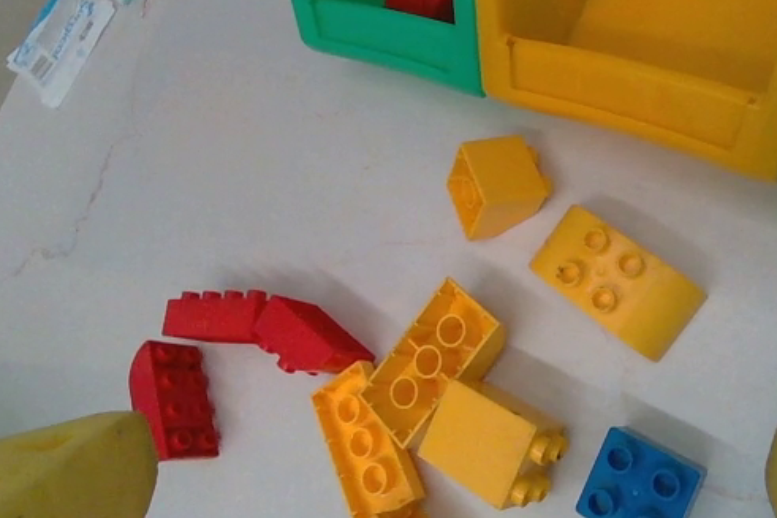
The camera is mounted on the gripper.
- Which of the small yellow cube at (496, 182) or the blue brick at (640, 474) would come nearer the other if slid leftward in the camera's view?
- The blue brick
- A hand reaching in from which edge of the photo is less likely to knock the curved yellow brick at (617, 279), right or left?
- Left
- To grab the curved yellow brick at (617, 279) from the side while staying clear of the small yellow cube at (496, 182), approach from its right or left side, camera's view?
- Right
